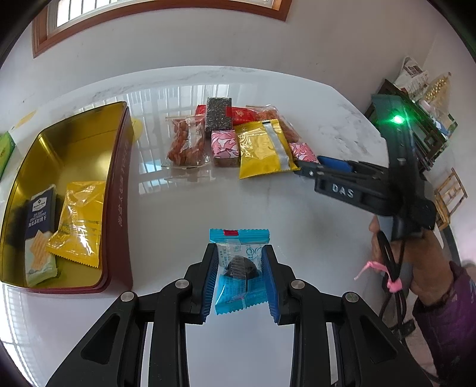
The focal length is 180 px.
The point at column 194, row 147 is 20 mm above the table.
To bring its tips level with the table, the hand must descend 37 mm.
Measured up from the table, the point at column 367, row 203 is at 81 mm.
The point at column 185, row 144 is 21 mm above the table.
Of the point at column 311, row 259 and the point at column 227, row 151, the point at column 227, row 151 is higher.
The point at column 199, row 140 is 20 mm above the table.
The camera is 165 mm above the table.
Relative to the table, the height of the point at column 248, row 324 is 0 mm.
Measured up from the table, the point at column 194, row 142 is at 21 mm.
